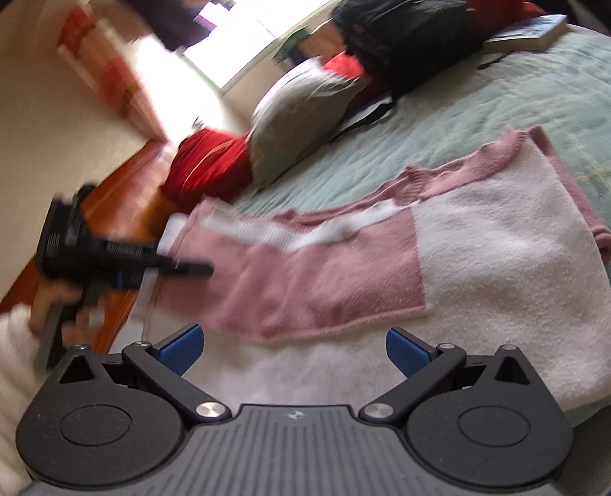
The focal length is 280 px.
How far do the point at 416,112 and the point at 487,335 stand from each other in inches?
18.54

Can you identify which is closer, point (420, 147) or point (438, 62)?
point (420, 147)

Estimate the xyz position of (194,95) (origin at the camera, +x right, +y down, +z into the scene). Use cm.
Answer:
(-92.3, -151.2, 215.8)

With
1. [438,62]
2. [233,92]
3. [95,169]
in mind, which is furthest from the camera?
[233,92]

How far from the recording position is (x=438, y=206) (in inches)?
9.11

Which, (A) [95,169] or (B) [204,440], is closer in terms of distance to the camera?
(B) [204,440]

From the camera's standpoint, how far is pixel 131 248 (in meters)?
0.229

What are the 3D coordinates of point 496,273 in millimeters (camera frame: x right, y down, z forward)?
(135, 8, 156)

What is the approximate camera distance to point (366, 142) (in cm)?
52.4

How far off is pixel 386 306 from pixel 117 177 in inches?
64.53

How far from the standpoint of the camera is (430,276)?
0.195 meters

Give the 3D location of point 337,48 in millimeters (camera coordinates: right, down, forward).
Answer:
(271, -1372, 1435)

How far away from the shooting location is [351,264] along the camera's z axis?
268 mm

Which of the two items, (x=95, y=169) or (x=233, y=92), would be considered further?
(x=233, y=92)

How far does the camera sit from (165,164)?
1.588 meters

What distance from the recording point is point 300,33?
1424mm

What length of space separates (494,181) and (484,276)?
0.328 ft

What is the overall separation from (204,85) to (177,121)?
0.775 metres

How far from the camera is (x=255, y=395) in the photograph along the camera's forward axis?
25.3 centimetres

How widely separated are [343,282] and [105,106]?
2.051 metres

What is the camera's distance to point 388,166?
1.266 ft

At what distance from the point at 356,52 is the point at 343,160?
0.341 meters

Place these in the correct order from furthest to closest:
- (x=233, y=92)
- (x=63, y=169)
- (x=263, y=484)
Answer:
(x=233, y=92)
(x=63, y=169)
(x=263, y=484)
